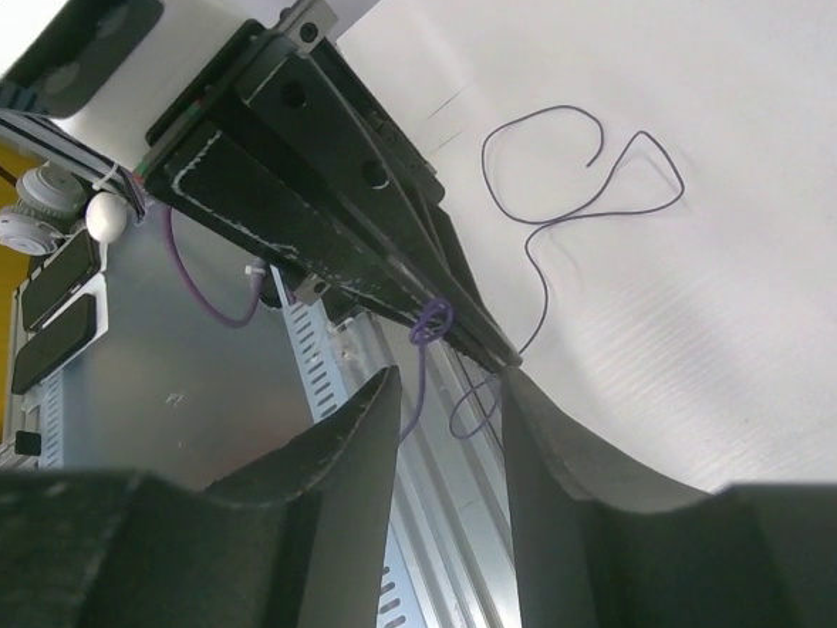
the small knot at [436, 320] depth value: 7 inches.
